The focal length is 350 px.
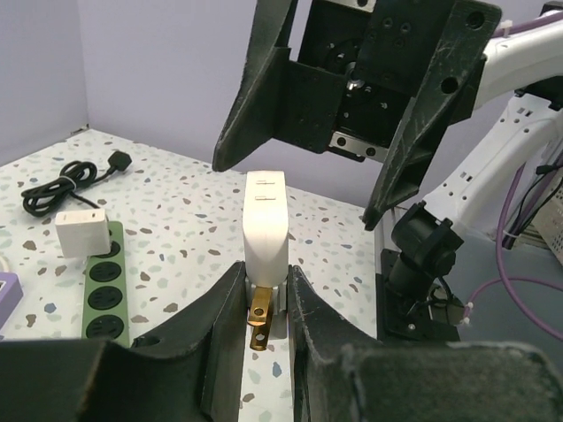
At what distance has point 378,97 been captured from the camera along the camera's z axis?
0.664 feet

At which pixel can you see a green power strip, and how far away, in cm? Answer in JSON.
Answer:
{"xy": [106, 291], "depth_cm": 41.1}

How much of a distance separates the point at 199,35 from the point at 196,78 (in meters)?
0.09

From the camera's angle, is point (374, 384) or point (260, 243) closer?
point (374, 384)

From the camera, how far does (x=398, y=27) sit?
7.00 inches

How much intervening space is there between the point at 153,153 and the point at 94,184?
0.597 ft

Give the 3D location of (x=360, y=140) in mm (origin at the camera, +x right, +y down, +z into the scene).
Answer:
(50, -45, 217)

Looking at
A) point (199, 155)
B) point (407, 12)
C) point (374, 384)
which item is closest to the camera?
point (374, 384)

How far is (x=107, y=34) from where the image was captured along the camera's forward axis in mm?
757

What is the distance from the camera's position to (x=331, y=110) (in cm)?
20.7

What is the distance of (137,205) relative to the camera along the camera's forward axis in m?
0.62

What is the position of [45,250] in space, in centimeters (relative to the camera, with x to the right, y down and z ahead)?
(-33.2, 5.6, 48.5)

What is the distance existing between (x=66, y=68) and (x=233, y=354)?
87.3cm

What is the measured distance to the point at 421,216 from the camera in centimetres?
47.8

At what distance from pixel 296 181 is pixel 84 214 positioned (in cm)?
48.7

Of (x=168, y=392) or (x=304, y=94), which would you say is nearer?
(x=168, y=392)

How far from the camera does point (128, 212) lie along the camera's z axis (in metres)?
0.60

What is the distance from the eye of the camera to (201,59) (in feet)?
2.42
